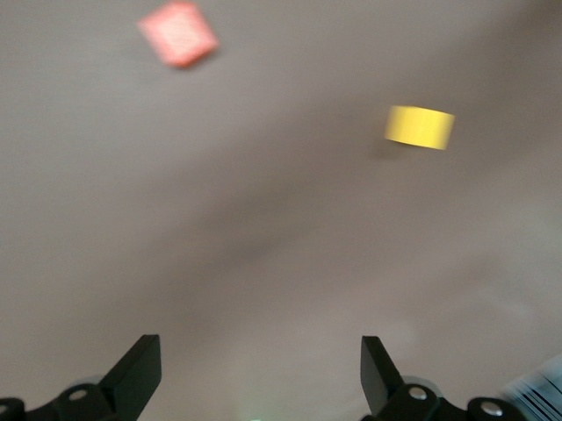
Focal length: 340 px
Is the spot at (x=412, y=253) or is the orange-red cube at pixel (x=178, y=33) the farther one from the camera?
the spot at (x=412, y=253)
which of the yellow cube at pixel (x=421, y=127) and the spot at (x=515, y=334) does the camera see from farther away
the spot at (x=515, y=334)
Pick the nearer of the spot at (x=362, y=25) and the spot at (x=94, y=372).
the spot at (x=362, y=25)
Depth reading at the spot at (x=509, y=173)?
22.2 inches
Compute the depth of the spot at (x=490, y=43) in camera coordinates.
19.3 inches
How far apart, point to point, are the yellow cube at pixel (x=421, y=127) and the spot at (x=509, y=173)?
8.5 inches
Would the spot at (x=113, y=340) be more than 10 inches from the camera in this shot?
yes
